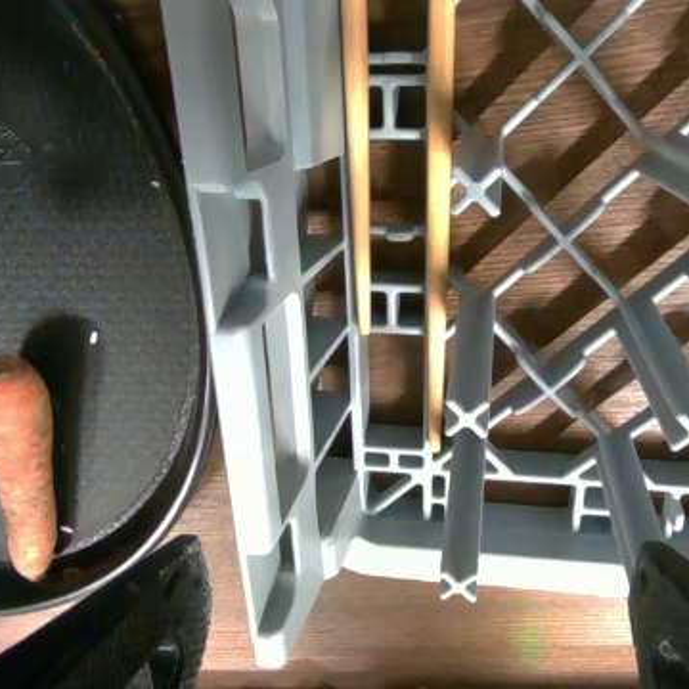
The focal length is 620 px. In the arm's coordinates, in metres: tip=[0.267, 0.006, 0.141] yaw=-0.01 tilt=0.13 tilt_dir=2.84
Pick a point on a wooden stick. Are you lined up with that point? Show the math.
Wooden stick: pixel (439, 259)
Spot straight below the gripper: (447, 363)
Error right in the image ≈ -0.007 m
Error up in the image ≈ 0.015 m
Image right, in the arm's axes = (cos(yaw), sin(yaw)) = (cos(-0.01), sin(-0.01)) = (1.000, -0.010)
Image up, in the arm's axes = (-sin(yaw), cos(yaw)) = (0.010, 1.000)
Move = error right × image right + error up × image up = -0.007 × (1.000, -0.010) + 0.015 × (0.010, 1.000) = (-0.007, 0.015) m
New position = tip + move = (0.267, 0.006) + (-0.007, 0.015) = (0.260, 0.021) m
Distance to move = √((-0.007)² + 0.015²) = 0.017 m
Lined up (within 0.02 m)? 0.017 < 0.02, so yes
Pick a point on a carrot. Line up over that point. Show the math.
Carrot: pixel (4, 395)
Spot straight below the gripper: (447, 363)
Error right in the image ≈ -0.181 m
Error up in the image ≈ -0.048 m
Image right, in the arm's axes = (cos(yaw), sin(yaw)) = (cos(-0.01), sin(-0.01)) = (1.000, -0.010)
Image up, in the arm's axes = (-sin(yaw), cos(yaw)) = (0.010, 1.000)
Move = error right × image right + error up × image up = -0.181 × (1.000, -0.010) + (-0.048) × (0.010, 1.000) = (-0.181, -0.046) m
New position = tip + move = (0.267, 0.006) + (-0.181, -0.046) = (0.086, -0.040) m
Distance to move = √((-0.181)² + (-0.046)²) = 0.187 m
Already lined up (within 0.02 m)? 0.187 ≥ 0.02, so no
